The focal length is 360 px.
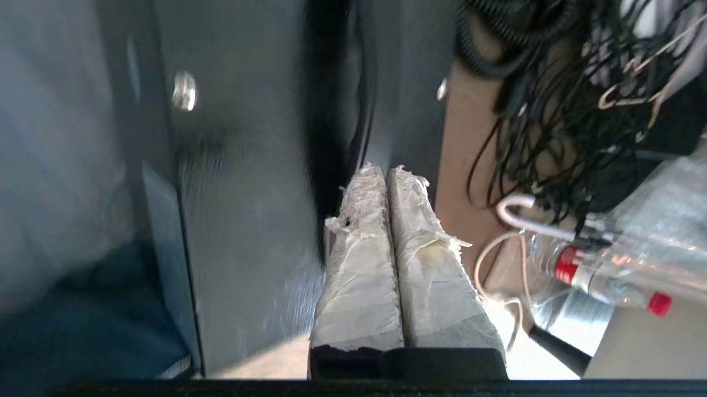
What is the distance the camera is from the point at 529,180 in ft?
1.848

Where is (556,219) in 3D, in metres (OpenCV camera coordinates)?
(0.340, 0.034, 0.598)

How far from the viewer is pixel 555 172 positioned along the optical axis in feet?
1.960

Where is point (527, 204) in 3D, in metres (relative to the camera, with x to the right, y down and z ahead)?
(0.275, 0.008, 0.565)

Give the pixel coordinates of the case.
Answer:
(243, 182)

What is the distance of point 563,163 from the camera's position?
0.598 meters

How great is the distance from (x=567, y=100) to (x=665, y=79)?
0.178m

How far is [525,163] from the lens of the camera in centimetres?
54.3

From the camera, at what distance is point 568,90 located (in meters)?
0.528

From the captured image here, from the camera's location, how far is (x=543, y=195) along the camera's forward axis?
0.582m

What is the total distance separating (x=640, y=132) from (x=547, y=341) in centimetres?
45.8

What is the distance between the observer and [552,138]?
0.558 m

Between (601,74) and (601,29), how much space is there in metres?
0.065

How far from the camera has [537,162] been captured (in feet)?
1.835
